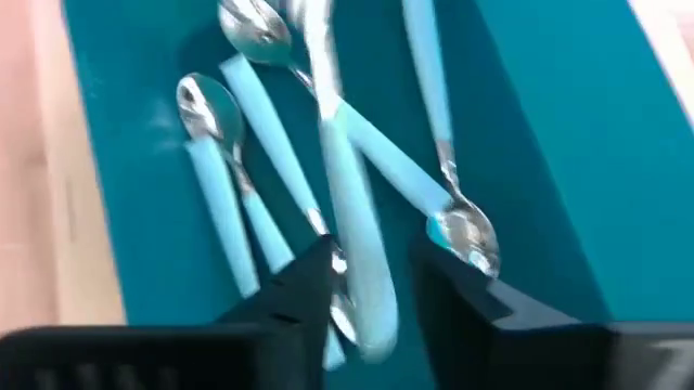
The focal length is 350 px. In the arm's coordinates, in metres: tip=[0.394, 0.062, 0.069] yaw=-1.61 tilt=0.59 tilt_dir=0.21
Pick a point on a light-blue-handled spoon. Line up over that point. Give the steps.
Light-blue-handled spoon: at (210, 112)
Going straight down, the gripper lands at: (388, 261)
Error right in the picture ≈ -0.085 m
Error up in the picture ≈ 0.073 m
Picture right, in the arm's axes = (cos(yaw), sin(yaw)) = (cos(-1.61), sin(-1.61)) = (-0.039, -0.999)
Picture up, in the arm's axes = (-sin(yaw), cos(yaw)) = (0.999, -0.039)
Move = error right × picture right + error up × picture up = -0.085 × (-0.039, -0.999) + 0.073 × (0.999, -0.039) = (0.076, 0.082) m
New position = tip + move = (0.394, 0.062) + (0.076, 0.082) = (0.470, 0.144) m
Distance to move = √(0.076² + 0.082²) = 0.112 m
Lined up before the move (within 0.02 m)? 0.112 ≥ 0.02, so no
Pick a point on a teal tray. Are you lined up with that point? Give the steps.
Teal tray: at (148, 41)
Going straight down, the gripper lands at: (388, 261)
Error right in the picture ≈ -0.111 m
Error up in the picture ≈ 0.104 m
Picture right, in the arm's axes = (cos(yaw), sin(yaw)) = (cos(-1.61), sin(-1.61)) = (-0.039, -0.999)
Picture up, in the arm's axes = (-sin(yaw), cos(yaw)) = (0.999, -0.039)
Move = error right × picture right + error up × picture up = -0.111 × (-0.039, -0.999) + 0.104 × (0.999, -0.039) = (0.108, 0.107) m
New position = tip + move = (0.394, 0.062) + (0.108, 0.107) = (0.502, 0.169) m
Distance to move = √(0.108² + 0.107²) = 0.152 m
Lined up (within 0.02 m)? 0.152 ≥ 0.02, so no
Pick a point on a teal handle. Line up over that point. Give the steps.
Teal handle: at (203, 150)
Going straight down, the gripper lands at: (388, 261)
Error right in the picture ≈ -0.089 m
Error up in the picture ≈ 0.054 m
Picture right, in the arm's axes = (cos(yaw), sin(yaw)) = (cos(-1.61), sin(-1.61)) = (-0.039, -0.999)
Picture up, in the arm's axes = (-sin(yaw), cos(yaw)) = (0.999, -0.039)
Move = error right × picture right + error up × picture up = -0.089 × (-0.039, -0.999) + 0.054 × (0.999, -0.039) = (0.057, 0.087) m
New position = tip + move = (0.394, 0.062) + (0.057, 0.087) = (0.451, 0.149) m
Distance to move = √(0.057² + 0.087²) = 0.104 m
Lined up before the move (within 0.02 m)? 0.104 ≥ 0.02, so no
